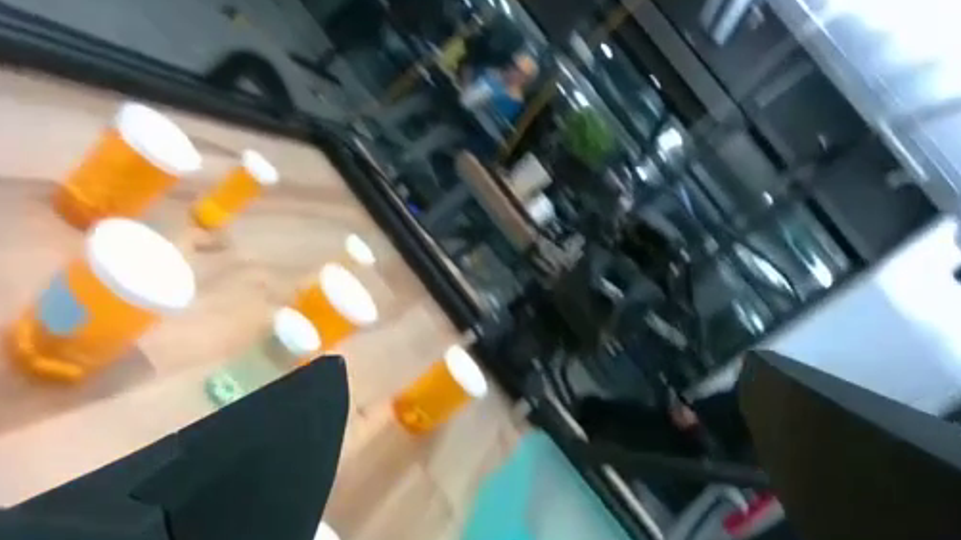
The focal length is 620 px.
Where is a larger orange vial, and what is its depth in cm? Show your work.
Pixel: (144, 154)
Endpoints: (96, 221), (171, 122)
Size in the image = sqrt((171 - 96)**2 + (221 - 122)**2) = 124 px
Actual size ~ 6.7 cm
Depth = focal length * actual size / size in the image = 620 * 6.7 / 124 = 33.5 cm
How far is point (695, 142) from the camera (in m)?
3.869
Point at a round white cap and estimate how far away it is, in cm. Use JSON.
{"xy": [140, 267], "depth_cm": 24.5}
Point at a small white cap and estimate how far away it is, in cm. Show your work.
Pixel: (349, 295)
Endpoints: (322, 269), (374, 322)
Size in the image = sqrt((374 - 322)**2 + (322 - 269)**2) = 74 px
Actual size ~ 4.8 cm
Depth = focal length * actual size / size in the image = 620 * 4.8 / 74 = 40.2 cm
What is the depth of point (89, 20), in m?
2.320
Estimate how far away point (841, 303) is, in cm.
360.1
